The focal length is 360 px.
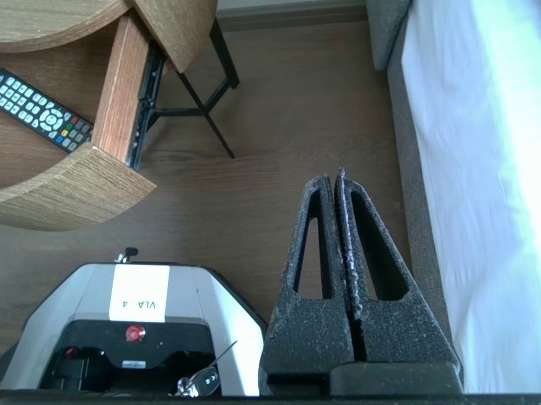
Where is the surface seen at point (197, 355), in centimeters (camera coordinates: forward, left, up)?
(68.3, 13.4, -28.4)

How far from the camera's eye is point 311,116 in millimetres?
981

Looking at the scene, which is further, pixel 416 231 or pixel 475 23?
pixel 416 231

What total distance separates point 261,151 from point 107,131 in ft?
1.88

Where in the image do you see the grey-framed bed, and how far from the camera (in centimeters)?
[504, 197], 37.5 centimeters

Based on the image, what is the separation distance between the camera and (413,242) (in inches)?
29.70

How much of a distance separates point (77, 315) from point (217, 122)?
0.58m

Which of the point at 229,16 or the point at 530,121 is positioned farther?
the point at 229,16

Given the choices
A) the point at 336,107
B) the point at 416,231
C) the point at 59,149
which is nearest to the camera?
the point at 59,149

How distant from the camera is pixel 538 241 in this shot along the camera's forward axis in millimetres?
344

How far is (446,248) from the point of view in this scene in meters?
0.55

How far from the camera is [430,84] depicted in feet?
1.79

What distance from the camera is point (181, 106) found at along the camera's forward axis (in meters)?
1.06

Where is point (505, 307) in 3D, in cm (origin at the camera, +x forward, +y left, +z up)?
(39.7, -27.5, -12.4)

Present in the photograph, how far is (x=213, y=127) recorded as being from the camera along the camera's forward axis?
987 mm

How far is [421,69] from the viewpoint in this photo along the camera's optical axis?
578 mm

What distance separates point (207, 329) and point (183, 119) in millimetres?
610

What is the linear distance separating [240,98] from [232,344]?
2.177ft
